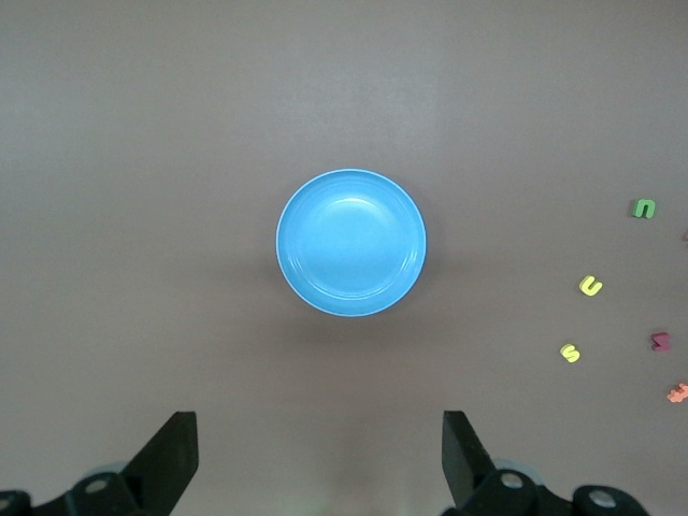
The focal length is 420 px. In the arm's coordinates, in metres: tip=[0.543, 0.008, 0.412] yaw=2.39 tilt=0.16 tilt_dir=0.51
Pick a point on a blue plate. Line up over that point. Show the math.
Blue plate: at (349, 228)
Where the gripper would land: (354, 236)
Error right in the picture ≈ -0.005 m
Error up in the picture ≈ 0.011 m
Picture right, in the arm's axes = (cos(yaw), sin(yaw)) = (cos(2.39), sin(2.39)) = (-0.731, 0.683)
Picture up, in the arm's axes = (-sin(yaw), cos(yaw)) = (-0.683, -0.731)
Move = error right × picture right + error up × picture up = -0.005 × (-0.731, 0.683) + 0.011 × (-0.683, -0.731) = (-0.004, -0.011) m
Target = tip + move = (0.543, 0.008) + (-0.004, -0.011) = (0.539, -0.003) m
Distance to move = √((-0.004)² + (-0.011)²) = 0.012 m
Already lined up (within 0.02 m)? 0.012 < 0.02, so yes
